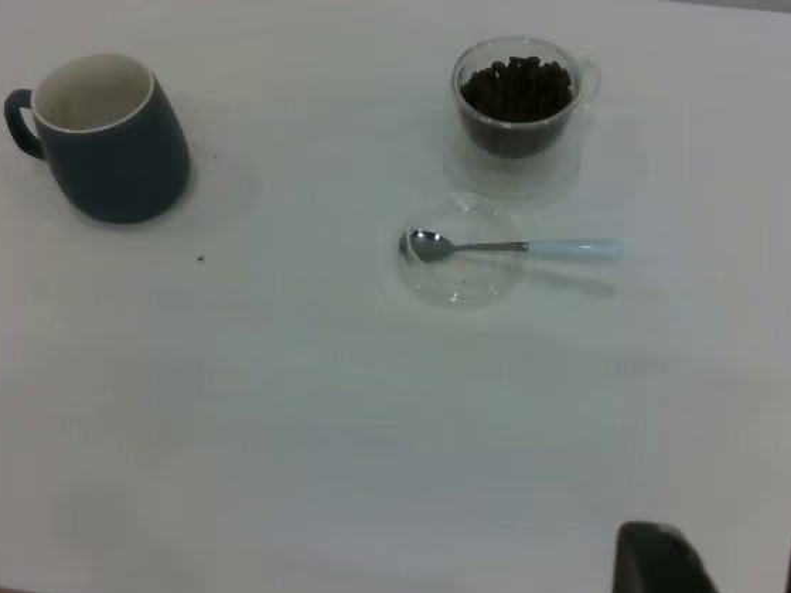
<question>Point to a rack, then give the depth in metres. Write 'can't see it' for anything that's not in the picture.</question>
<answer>can't see it</answer>
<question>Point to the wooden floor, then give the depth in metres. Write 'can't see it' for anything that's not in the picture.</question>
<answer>can't see it</answer>
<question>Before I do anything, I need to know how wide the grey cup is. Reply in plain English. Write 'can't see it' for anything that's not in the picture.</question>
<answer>In reality, the grey cup is 0.090 m wide.</answer>
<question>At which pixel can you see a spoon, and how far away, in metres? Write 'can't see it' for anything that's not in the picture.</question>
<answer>column 511, row 248, 0.582 m</answer>
